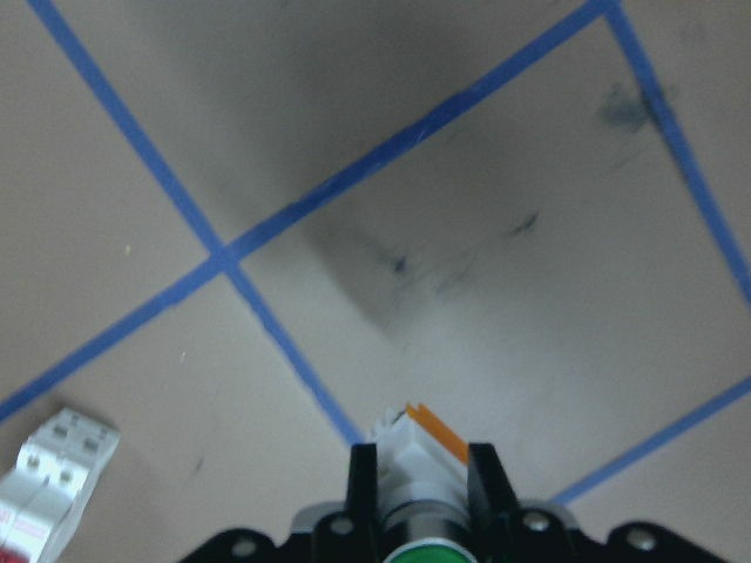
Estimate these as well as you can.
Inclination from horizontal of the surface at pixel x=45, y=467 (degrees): 8
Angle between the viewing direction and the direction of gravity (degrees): 12
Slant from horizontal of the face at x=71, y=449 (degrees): 88
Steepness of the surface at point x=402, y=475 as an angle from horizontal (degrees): 77
